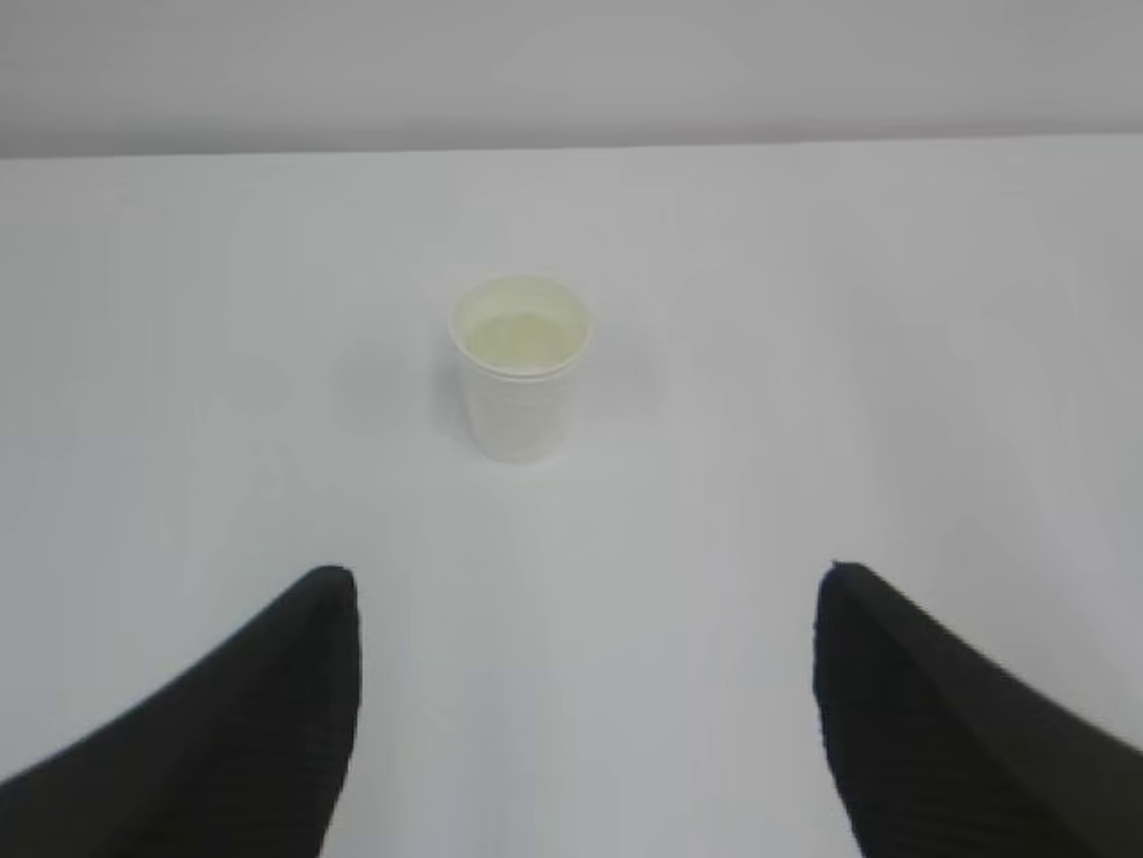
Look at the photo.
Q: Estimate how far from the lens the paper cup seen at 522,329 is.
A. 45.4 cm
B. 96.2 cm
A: A.
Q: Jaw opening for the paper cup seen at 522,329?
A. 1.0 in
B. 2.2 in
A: B.
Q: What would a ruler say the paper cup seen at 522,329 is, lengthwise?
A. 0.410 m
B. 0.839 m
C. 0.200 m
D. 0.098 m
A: D.
